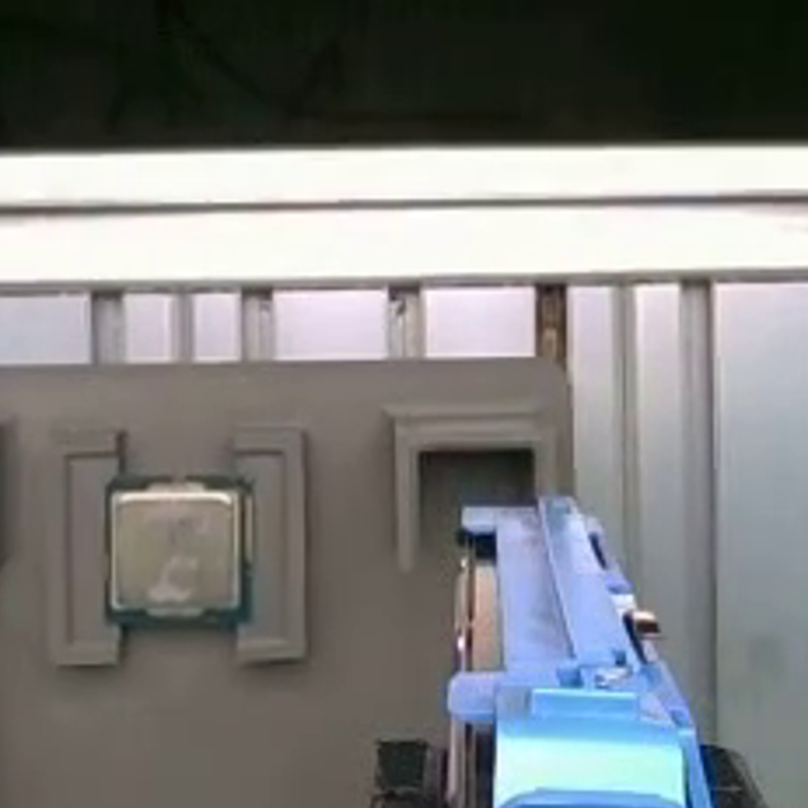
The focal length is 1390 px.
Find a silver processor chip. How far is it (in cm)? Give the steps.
Pixel: (180, 543)
Endpoints: (178, 480), (178, 620)
Size in the image = 620 - 480 = 140 px
Actual size ≈ 3.6 cm
Depth = focal length × actual size / size in the image = 1390 × 3.6 / 140 = 35.7 cm
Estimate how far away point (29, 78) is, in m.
1.18
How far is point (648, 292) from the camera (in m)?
0.38
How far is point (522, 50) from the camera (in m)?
1.20
